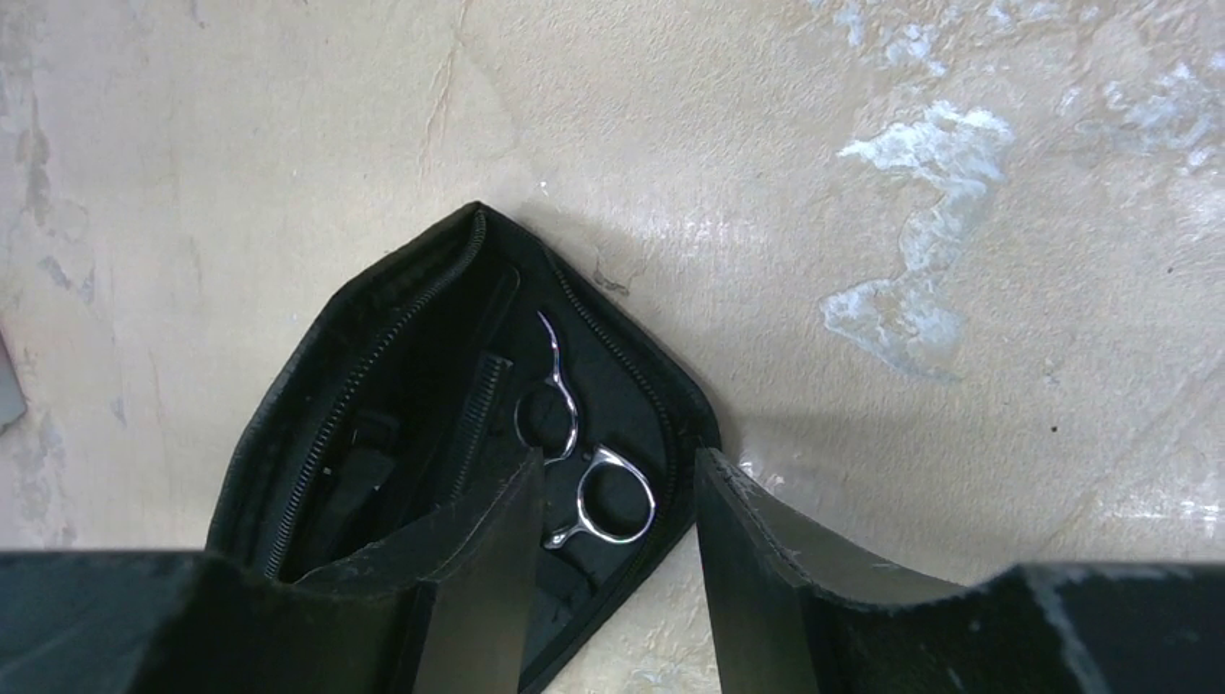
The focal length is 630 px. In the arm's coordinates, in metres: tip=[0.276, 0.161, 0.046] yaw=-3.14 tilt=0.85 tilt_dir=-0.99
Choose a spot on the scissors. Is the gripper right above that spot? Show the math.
Scissors: pixel (605, 459)
Where the gripper would land: (666, 442)
Gap right in the image ≈ -0.018 m
Gap up in the image ≈ -0.008 m
Image right, in the arm's axes = (cos(yaw), sin(yaw)) = (cos(-3.14), sin(-3.14)) = (-1.000, -0.002)
Image up, in the arm's axes = (-sin(yaw), cos(yaw)) = (0.002, -1.000)
Move = gap right × image right + gap up × image up = -0.018 × (-1.000, -0.002) + (-0.008) × (0.002, -1.000) = (0.018, 0.008) m
Target = tip + move = (0.276, 0.161) + (0.018, 0.008) = (0.294, 0.169) m
Distance to move = √(0.018² + 0.008²) = 0.01970 m
Lined up (within 0.02 m)? 0.01970 < 0.02, so yes
